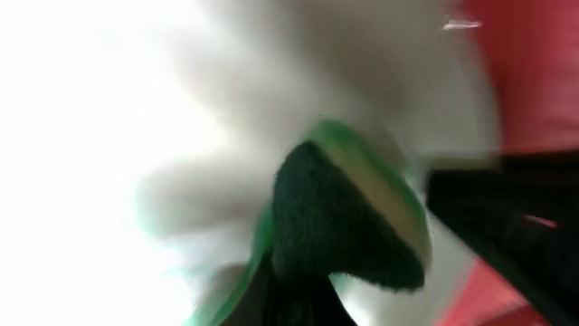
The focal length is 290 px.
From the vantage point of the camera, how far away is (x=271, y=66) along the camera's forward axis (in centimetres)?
7.0

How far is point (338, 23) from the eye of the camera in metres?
0.075

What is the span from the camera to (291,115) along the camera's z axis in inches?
3.03

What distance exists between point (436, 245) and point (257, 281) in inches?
3.17

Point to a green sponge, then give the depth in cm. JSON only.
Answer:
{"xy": [344, 217], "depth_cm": 7.8}

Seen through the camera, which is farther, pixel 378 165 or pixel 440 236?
pixel 440 236

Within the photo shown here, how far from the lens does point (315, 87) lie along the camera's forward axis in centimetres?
7.5

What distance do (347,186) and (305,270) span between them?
0.024 m

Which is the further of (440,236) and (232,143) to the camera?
(440,236)

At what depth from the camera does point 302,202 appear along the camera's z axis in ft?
0.252

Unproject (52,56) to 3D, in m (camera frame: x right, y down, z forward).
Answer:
(-0.051, -0.023, 0.063)

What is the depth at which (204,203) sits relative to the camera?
0.086 metres

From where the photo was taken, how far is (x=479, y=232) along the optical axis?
9.2 centimetres

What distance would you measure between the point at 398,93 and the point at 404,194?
34 millimetres

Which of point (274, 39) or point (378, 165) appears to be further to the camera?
point (378, 165)

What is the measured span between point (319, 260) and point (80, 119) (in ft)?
0.223

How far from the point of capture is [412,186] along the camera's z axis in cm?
10.2

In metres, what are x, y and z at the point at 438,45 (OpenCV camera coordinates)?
(0.040, -0.032, 0.079)
